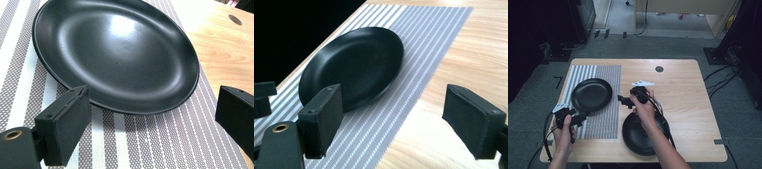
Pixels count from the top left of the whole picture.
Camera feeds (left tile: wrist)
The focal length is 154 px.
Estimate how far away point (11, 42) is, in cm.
16.5
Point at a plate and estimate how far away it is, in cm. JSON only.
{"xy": [121, 53], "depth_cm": 21.0}
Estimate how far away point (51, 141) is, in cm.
6.1
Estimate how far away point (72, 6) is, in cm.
20.3
